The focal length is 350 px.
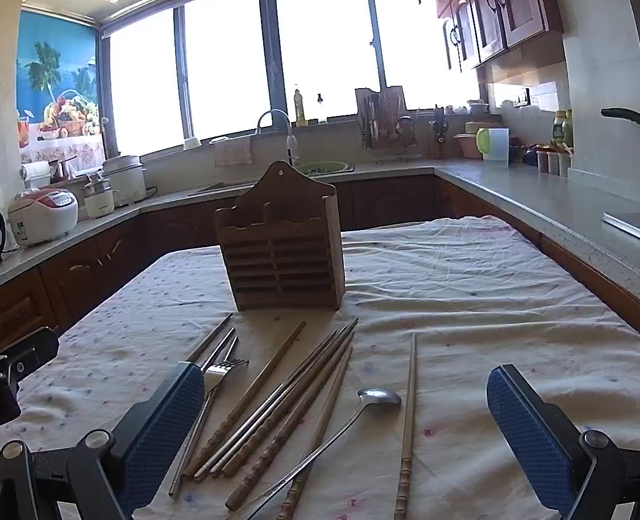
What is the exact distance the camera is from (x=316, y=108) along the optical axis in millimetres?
1976

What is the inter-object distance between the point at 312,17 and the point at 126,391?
2.286 m

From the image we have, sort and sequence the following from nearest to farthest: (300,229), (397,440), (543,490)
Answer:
1. (543,490)
2. (397,440)
3. (300,229)

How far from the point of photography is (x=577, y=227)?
0.431 metres

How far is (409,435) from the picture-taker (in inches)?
8.62

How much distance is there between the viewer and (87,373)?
33.7 cm

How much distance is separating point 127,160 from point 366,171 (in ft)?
4.632

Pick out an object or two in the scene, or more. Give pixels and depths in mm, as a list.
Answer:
- brown wooden utensil holder [282,245]: 417 mm
- metal fork [223,370]: 329 mm
- metal spoon [314,455]: 215 mm
- grey counter [592,211]: 508 mm
- cloth-covered table [478,296]: 401 mm

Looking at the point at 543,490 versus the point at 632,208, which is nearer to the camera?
the point at 543,490

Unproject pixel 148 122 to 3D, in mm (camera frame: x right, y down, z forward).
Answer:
(-1238, -980, 2159)

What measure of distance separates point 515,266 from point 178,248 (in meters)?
1.530

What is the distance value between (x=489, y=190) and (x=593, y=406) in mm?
677

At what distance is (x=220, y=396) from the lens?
0.294 meters

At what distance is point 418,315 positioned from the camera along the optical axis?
0.375 metres

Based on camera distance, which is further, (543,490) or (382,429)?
(382,429)

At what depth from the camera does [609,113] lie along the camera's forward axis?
51.3cm

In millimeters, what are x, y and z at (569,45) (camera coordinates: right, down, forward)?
(681, -610, 652)

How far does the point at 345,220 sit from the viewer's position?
1508 mm
